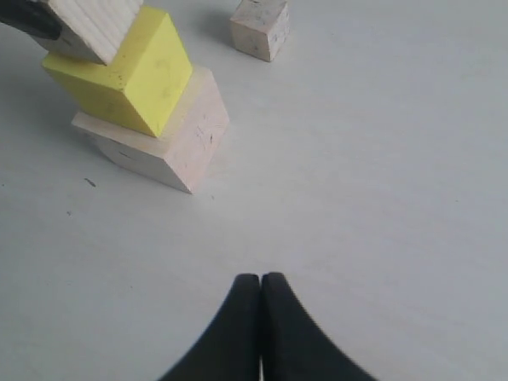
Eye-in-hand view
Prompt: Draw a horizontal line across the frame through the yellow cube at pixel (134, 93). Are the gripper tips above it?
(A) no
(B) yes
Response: (A)

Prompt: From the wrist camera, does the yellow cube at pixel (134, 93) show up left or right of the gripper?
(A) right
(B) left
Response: (B)

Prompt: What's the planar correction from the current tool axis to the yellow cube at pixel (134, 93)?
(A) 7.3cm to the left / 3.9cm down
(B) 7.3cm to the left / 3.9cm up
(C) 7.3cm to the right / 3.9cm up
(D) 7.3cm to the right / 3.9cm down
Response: (B)

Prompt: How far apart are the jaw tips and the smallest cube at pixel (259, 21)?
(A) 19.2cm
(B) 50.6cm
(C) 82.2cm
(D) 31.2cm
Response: (D)

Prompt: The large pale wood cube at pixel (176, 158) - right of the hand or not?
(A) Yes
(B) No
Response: (B)

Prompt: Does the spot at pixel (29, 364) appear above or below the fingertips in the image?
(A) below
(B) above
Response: (A)

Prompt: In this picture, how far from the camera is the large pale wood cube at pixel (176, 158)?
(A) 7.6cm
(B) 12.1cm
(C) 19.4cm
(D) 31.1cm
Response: (D)

